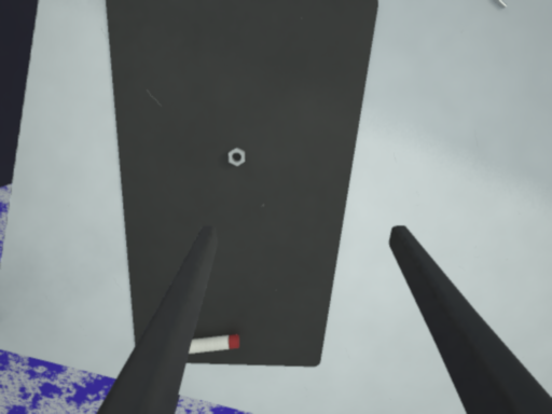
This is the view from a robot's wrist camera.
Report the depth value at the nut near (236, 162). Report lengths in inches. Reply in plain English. The nut near (236, 162) lies at roughly 12.9 inches from the camera.
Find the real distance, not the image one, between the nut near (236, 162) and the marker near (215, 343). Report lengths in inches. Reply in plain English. The Euclidean distance from the nut near (236, 162) to the marker near (215, 343) measures 9.2 inches.
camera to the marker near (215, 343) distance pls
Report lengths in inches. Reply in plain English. Seen from the camera, the marker near (215, 343) lies at a depth of 15.6 inches.
